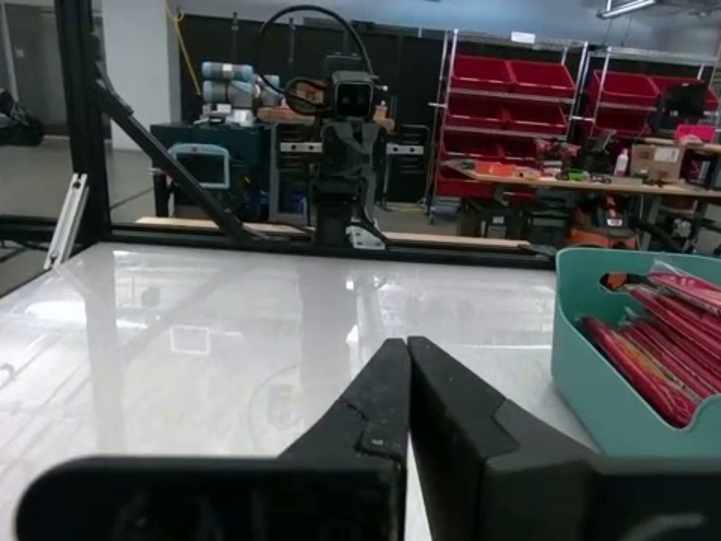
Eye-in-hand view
Of the surface at (x=398, y=334) and the surface at (x=539, y=230), which lies nearer to the camera?
Answer: the surface at (x=398, y=334)
Which is the closer of the two, the surface at (x=541, y=123) or the surface at (x=6, y=368)?
Answer: the surface at (x=6, y=368)
Between the surface at (x=588, y=511) and the surface at (x=244, y=163), which is further from where the shot was taken?
Answer: the surface at (x=244, y=163)
In this picture, how far from the camera is the surface at (x=89, y=199)?
Answer: 70.8 cm
How far off is the surface at (x=6, y=368) from the surface at (x=541, y=123)?
Answer: 448.2 cm
